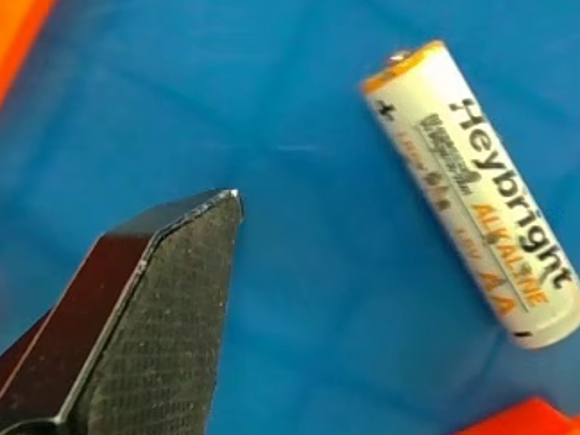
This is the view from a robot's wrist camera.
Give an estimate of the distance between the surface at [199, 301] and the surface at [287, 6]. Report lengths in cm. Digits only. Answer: 5.6
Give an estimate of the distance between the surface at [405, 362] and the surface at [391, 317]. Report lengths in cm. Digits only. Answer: 0.9
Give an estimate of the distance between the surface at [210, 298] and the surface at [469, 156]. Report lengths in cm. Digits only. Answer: 5.0
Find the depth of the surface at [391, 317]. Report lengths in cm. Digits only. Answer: 12.9
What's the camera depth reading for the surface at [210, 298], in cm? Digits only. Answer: 9.1
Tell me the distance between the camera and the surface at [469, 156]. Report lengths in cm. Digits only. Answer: 11.4
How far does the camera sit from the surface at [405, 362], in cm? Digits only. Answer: 13.0
